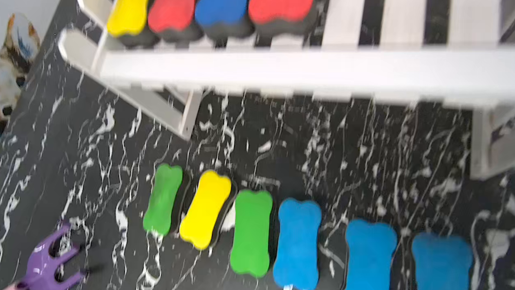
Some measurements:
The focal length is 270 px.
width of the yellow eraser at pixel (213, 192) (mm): 33
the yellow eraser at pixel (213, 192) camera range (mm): 290
